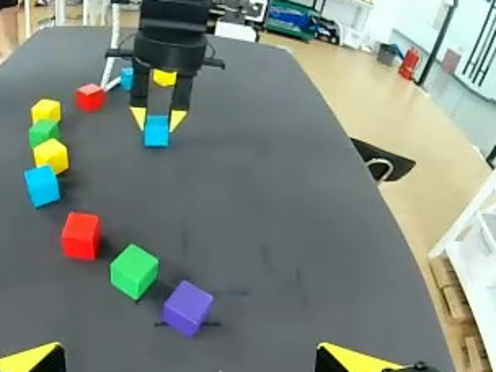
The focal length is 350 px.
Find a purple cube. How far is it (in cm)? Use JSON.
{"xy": [186, 307], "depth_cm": 26.3}
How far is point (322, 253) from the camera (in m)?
0.359
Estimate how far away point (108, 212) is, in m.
0.354
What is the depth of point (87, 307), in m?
0.279
